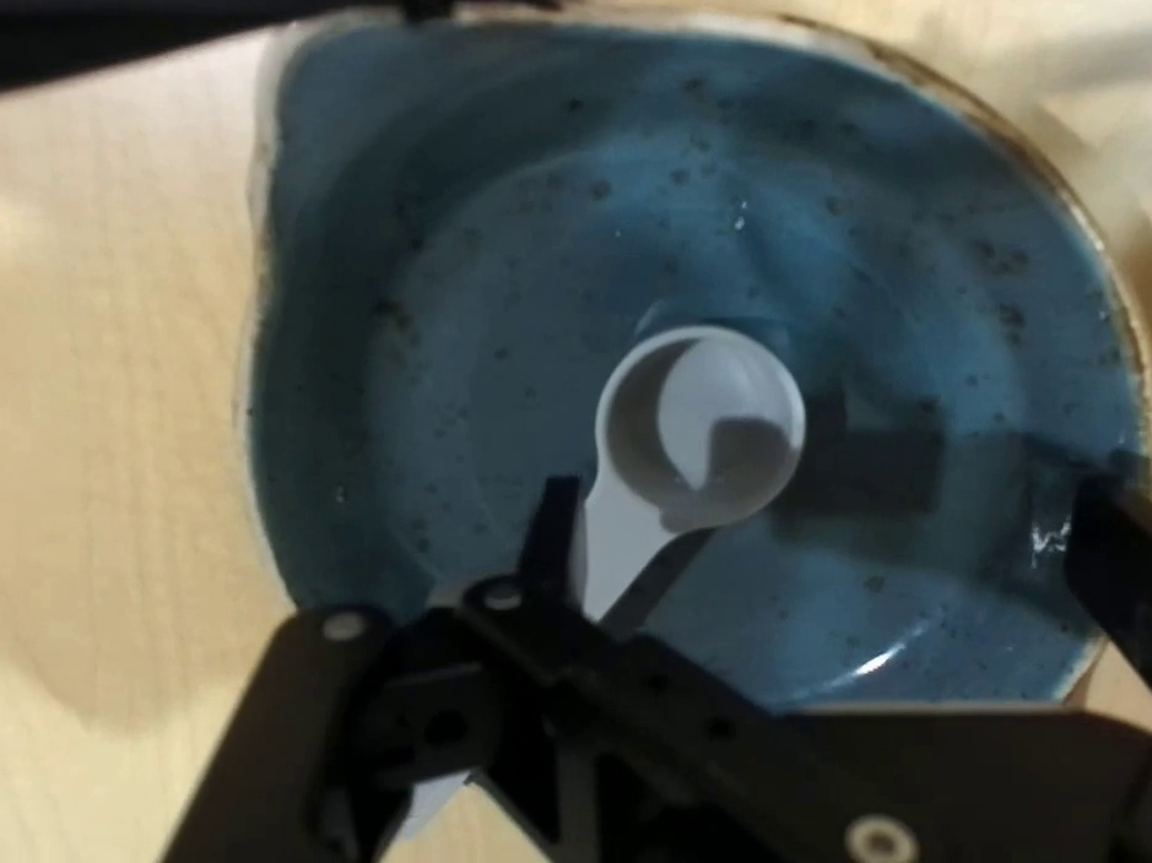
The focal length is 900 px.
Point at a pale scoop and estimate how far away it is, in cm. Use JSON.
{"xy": [703, 428], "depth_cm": 19.7}
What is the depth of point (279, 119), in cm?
14.8
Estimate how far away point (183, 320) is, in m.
0.21
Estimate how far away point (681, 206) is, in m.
0.19
